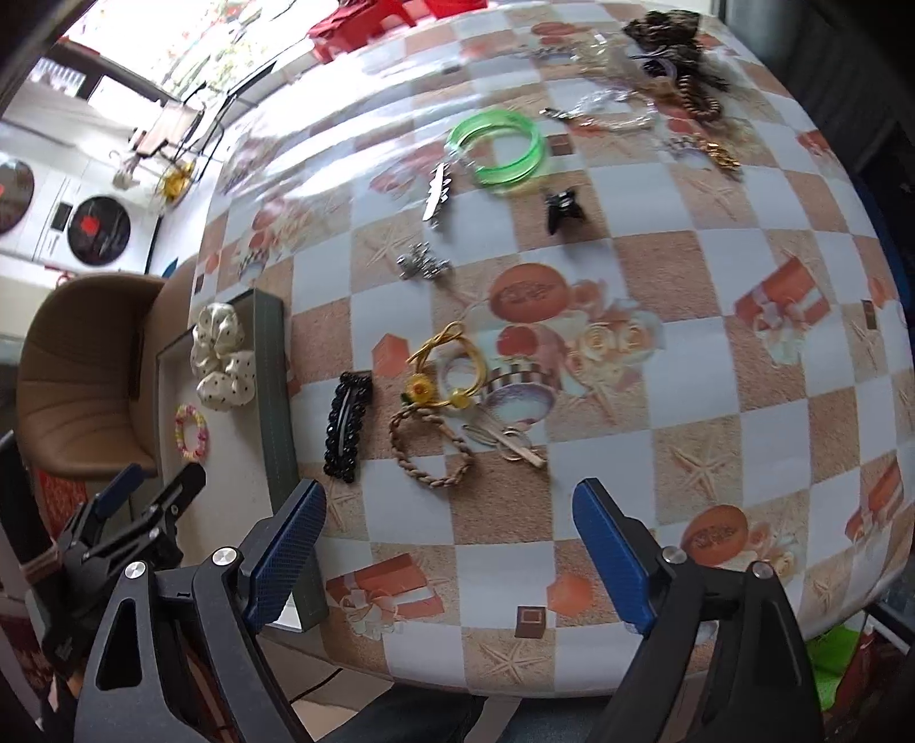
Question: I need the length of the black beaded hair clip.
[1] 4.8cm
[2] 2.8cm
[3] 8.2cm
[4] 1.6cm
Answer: 3

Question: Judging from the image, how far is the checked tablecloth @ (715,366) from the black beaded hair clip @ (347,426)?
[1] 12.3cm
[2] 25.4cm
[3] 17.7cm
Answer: 2

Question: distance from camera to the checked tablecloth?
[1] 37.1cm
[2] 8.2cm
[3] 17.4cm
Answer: 3

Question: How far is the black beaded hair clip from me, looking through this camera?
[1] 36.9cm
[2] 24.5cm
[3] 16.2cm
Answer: 2

